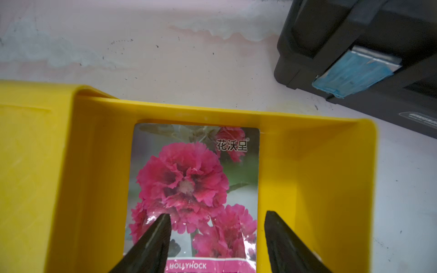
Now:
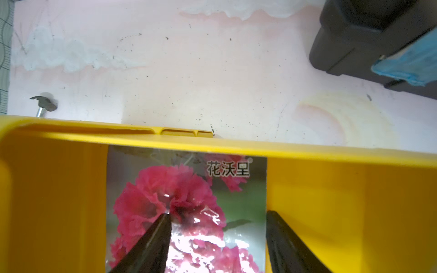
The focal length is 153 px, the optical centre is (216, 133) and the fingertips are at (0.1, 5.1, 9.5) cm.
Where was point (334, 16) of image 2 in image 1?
[284, 45]
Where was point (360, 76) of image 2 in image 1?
[309, 91]
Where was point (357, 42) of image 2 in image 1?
[300, 65]
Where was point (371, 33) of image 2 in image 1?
[307, 59]
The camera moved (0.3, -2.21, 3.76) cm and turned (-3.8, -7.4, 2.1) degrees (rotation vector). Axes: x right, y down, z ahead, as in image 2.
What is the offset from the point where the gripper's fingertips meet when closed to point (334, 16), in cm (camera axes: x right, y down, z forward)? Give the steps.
In image 1: (284, 45)
Lens distortion: small
Corrected for the turn = (284, 45) rotated by (3.8, 7.4, -2.1) degrees = (309, 21)
Parallax in x = 309 - 334 = -25 px
Pixels from centre = 309 - 216 = 93 px
Depth = (focal length · move right - pixels from centre · move ahead) / parallax = (153 · 0.3 - 93 · 3.76) / (-25) = (45.9 - 349.68) / (-25) = -303.78 / (-25) = 12.2 cm
Right of the camera ≈ 9.4 cm
Down from the camera ≈ -8.7 cm
Offset = (right, down, depth) - fingertips = (9.4, -8.7, 12.2) - (0.1, 5.1, 9.5) = (9.3, -13.8, 2.7) cm
Between the fingers? no
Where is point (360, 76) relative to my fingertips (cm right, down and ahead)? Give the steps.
In image 1: (309, 91)
Lens distortion: small
Corrected for the turn = (309, 91) rotated by (3.8, 7.4, -2.1) degrees = (339, 71)
Parallax in x = 339 - 360 = -21 px
Pixels from centre = 339 - 216 = 123 px
Depth = (focal length · move right - pixels from centre · move ahead) / parallax = (153 · 0.3 - 123 · 3.76) / (-21) = (45.9 - 462.48) / (-21) = -416.58 / (-21) = 19.8 cm
Right of the camera ≈ 18.7 cm
Down from the camera ≈ -6.9 cm
Offset = (right, down, depth) - fingertips = (18.7, -6.9, 19.8) - (0.1, 5.1, 9.5) = (18.6, -12.0, 10.3) cm
Between the fingers? no
